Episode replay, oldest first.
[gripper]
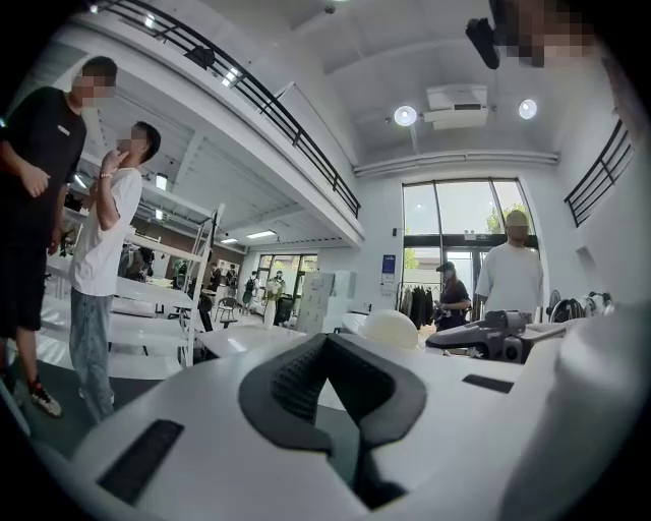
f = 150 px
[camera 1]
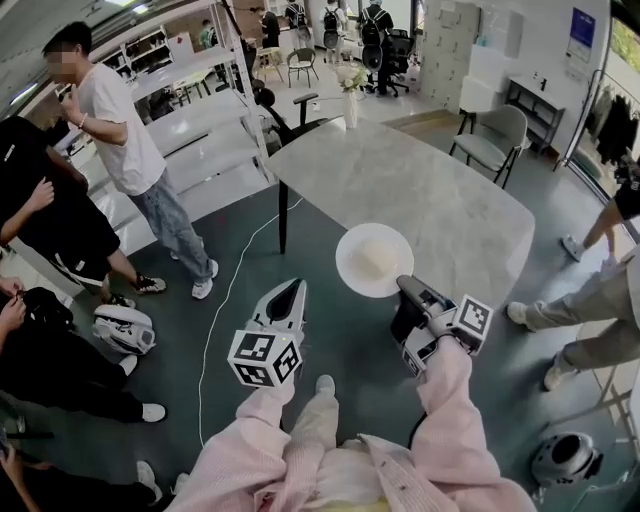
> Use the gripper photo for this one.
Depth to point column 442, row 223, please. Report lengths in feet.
11.2 ft.
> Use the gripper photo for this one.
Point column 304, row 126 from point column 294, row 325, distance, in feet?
16.7 ft.
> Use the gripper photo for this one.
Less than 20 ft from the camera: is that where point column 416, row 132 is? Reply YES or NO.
YES.
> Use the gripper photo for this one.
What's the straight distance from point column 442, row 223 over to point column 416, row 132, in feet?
8.7 ft.
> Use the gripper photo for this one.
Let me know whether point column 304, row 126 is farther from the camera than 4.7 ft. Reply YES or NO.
YES.
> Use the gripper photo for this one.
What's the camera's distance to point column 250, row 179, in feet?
7.6 ft.
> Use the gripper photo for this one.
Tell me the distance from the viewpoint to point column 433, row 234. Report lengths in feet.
11.3 ft.
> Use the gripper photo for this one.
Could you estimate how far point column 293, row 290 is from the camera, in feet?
17.6 ft.
